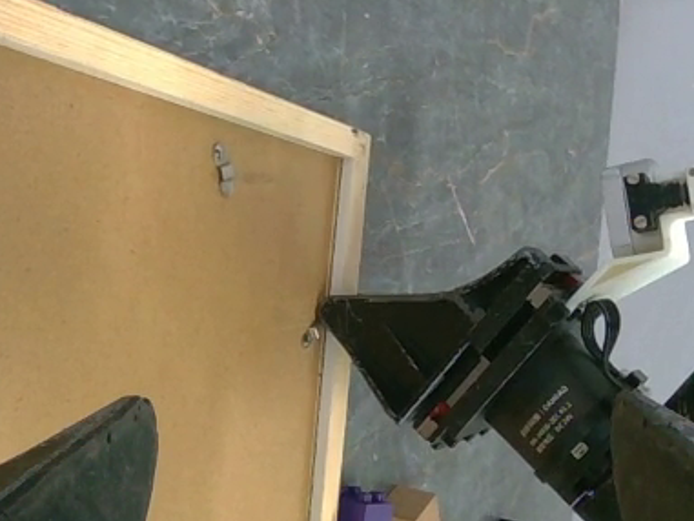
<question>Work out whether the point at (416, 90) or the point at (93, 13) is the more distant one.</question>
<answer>the point at (416, 90)</answer>
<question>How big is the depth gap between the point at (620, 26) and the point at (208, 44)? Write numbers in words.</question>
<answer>fifty-eight centimetres</answer>
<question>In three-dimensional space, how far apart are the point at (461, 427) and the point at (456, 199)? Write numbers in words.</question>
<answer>twenty-five centimetres</answer>
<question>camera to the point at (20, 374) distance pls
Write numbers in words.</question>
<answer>twenty-seven centimetres</answer>
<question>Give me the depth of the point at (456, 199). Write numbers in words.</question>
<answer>fifty-six centimetres</answer>
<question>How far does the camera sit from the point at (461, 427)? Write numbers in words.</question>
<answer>thirty-four centimetres</answer>
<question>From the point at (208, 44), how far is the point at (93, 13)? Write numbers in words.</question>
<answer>six centimetres</answer>
